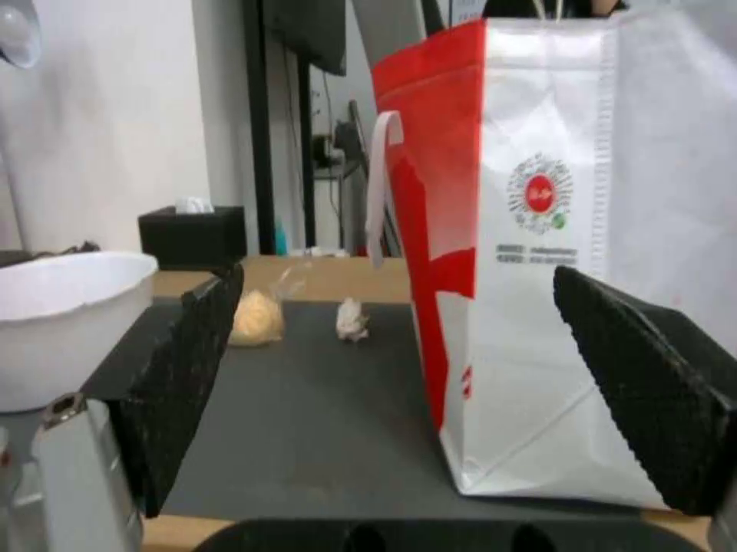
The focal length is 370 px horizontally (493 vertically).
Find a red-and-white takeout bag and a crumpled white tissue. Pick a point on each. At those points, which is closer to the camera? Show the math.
Red-and-white takeout bag: pixel (568, 254), depth ~ 27.3 cm
Crumpled white tissue: pixel (352, 320), depth ~ 53.9 cm
Depths: 27.3 < 53.9
Closer: red-and-white takeout bag
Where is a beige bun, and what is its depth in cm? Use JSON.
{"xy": [255, 317], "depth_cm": 53.2}
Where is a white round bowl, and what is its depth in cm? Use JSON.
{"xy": [66, 321], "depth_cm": 39.8}
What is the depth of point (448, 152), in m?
0.296
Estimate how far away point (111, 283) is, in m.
0.578
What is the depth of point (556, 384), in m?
0.286
